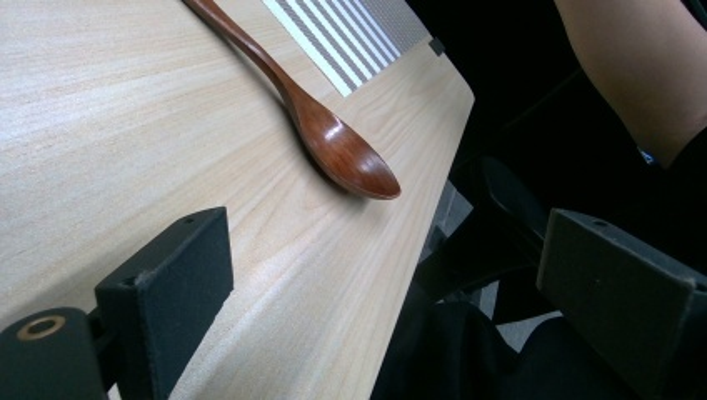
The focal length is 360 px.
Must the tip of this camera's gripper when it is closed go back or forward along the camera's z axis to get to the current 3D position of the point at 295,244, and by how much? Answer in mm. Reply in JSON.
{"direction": "forward", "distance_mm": 36}

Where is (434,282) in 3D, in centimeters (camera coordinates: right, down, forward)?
(11.6, 11.9, 52.2)

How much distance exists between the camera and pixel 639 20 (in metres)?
0.303

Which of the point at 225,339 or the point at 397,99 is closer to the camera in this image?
the point at 225,339

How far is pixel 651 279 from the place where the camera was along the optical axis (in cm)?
6.5

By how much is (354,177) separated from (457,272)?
0.362 meters

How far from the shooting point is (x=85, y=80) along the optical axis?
119 mm

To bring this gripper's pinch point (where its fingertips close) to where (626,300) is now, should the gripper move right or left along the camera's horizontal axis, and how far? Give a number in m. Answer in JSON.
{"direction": "right", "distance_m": 0.044}

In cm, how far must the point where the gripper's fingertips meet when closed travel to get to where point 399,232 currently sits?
9.4

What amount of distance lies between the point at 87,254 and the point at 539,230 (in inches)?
15.94

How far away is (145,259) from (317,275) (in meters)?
0.089

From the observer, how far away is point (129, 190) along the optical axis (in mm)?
113

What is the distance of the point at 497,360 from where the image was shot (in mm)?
269

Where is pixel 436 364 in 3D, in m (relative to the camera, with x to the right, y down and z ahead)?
(0.055, 0.109, 0.240)

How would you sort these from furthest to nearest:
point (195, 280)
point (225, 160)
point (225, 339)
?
point (225, 160)
point (225, 339)
point (195, 280)

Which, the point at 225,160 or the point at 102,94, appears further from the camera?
the point at 225,160

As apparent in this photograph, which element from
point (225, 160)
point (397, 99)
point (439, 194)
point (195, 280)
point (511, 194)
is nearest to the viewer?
point (195, 280)

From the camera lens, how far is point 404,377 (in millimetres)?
234

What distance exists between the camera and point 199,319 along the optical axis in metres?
0.077

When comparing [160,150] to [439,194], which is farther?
[439,194]

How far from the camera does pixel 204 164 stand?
0.137m

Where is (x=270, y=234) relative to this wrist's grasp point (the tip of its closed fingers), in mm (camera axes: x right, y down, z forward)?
(-42, 6, 30)

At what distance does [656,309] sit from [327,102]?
186 mm

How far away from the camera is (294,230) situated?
0.501 ft

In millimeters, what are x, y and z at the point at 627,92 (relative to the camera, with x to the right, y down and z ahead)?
(253, -100, 331)

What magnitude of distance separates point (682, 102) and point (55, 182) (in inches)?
17.13

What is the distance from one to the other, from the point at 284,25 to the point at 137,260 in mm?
199
